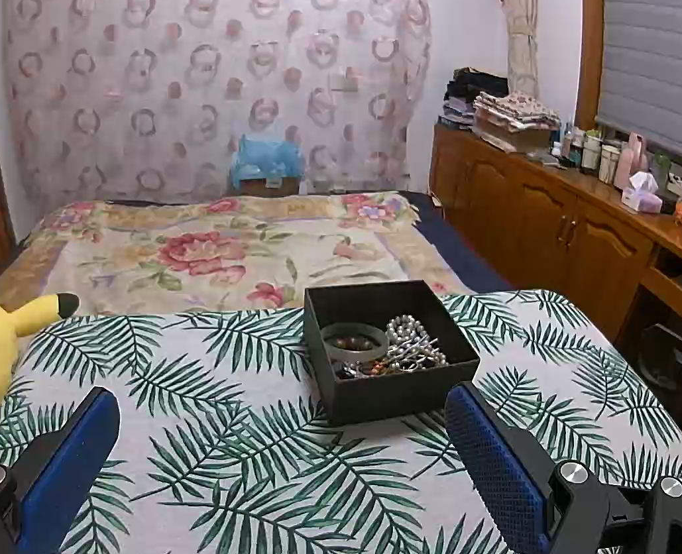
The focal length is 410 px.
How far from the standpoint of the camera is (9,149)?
5.281 feet

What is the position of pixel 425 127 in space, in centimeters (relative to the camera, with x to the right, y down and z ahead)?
(52.1, -87.5, 227.1)

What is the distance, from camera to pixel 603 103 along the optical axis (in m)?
1.571

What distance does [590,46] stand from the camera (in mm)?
1474

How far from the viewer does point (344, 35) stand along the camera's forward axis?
6.177 ft

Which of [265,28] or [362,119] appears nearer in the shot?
[265,28]

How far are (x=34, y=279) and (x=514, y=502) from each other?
1128mm

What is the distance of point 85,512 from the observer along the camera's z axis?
0.213 meters

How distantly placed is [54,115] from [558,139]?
8.461ft

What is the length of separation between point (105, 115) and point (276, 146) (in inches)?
36.81

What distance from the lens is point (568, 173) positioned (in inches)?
59.22

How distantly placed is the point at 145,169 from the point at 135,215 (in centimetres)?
77.3

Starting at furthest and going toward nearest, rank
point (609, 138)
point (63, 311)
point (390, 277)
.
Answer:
point (609, 138)
point (390, 277)
point (63, 311)

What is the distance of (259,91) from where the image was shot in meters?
1.941

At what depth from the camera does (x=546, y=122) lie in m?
1.652

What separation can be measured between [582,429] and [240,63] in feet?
6.826

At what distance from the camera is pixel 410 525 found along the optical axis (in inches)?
9.79

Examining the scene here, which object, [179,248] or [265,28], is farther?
[265,28]

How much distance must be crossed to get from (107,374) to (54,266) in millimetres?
820

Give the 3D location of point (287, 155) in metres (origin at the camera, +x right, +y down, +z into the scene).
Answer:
(-0.270, -0.643, 2.079)

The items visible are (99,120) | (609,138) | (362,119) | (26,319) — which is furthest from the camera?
(362,119)

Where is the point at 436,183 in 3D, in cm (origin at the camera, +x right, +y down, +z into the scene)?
(58.2, -55.6, 236.3)

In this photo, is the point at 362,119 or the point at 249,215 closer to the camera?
the point at 249,215
